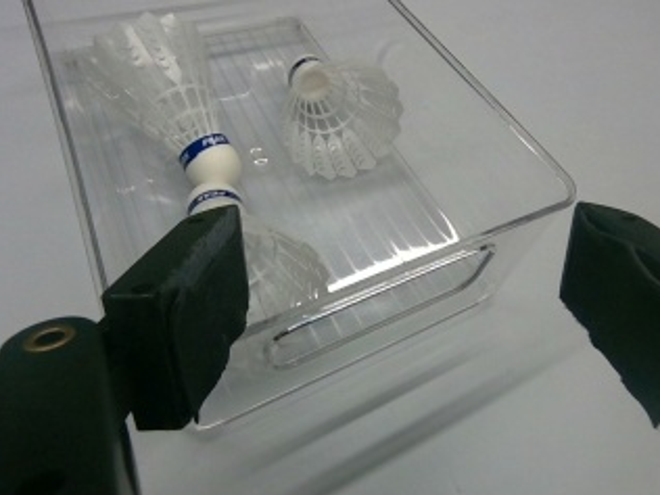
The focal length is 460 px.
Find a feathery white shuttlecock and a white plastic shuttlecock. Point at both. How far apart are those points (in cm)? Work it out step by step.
Feathery white shuttlecock: pixel (145, 67), depth: about 20.3 cm
White plastic shuttlecock: pixel (341, 111), depth: about 26.7 cm
Gap in the image plane: about 8.4 cm
Depth gap = 26.7 - 20.3 = 6.4 cm
Total distance = sqrt(gap in the image plane^2 + depth gap^2) = sqrt(8.4^2 + 6.4^2) = 10.6 cm
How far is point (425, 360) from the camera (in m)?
0.20
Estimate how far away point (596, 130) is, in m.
0.32
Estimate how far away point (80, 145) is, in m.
0.24
